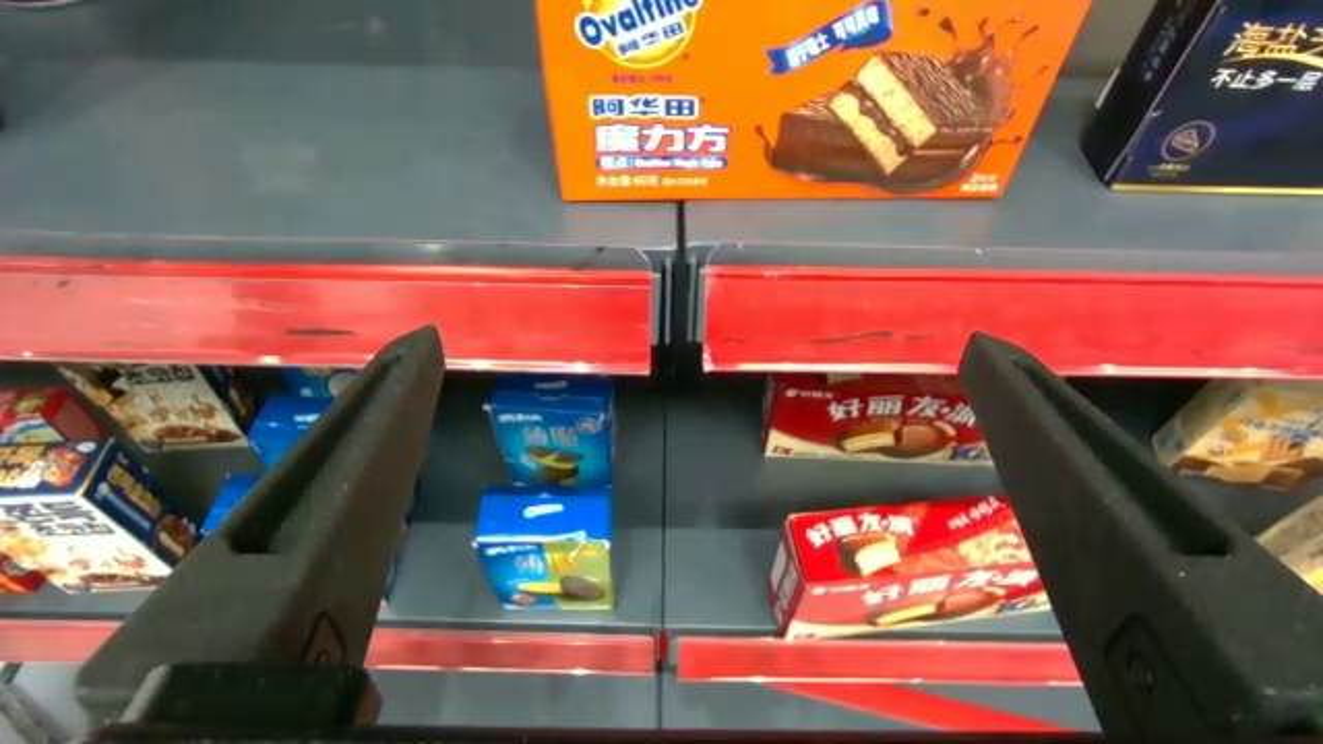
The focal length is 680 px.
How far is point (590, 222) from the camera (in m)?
0.259
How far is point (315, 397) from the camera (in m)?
0.563
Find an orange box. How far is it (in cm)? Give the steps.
Location: (728, 100)
Edges: (548, 100), (1044, 100)
Span in pixels = 1044 - 548 = 496 px
Actual span ~ 17.0 cm
Distance from the camera = focal length * actual span / span in pixels = 680 * 17.0 / 496 = 23.3 cm
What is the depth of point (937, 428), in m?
0.590
